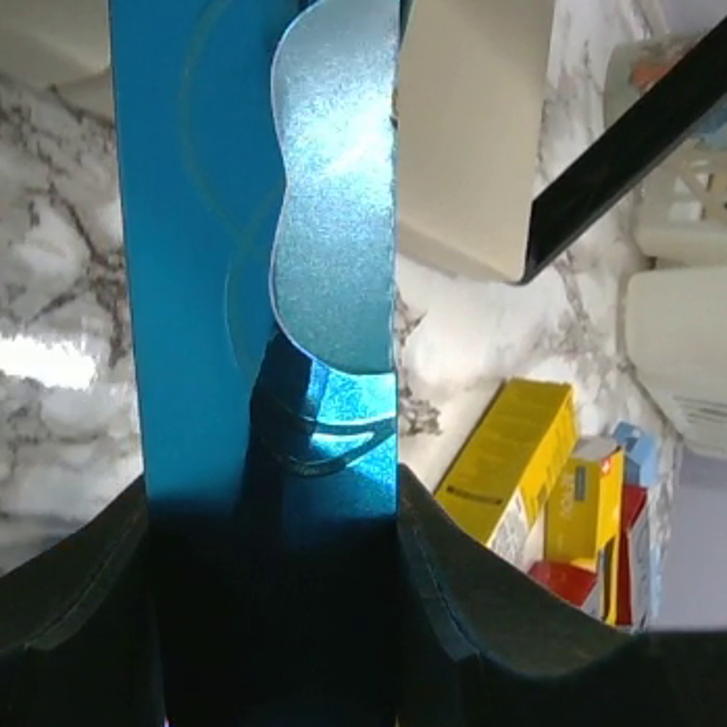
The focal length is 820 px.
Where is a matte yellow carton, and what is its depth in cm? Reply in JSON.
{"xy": [494, 490], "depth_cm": 36.3}
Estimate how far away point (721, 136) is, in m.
0.485
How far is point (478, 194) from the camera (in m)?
0.315
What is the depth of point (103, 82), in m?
0.173
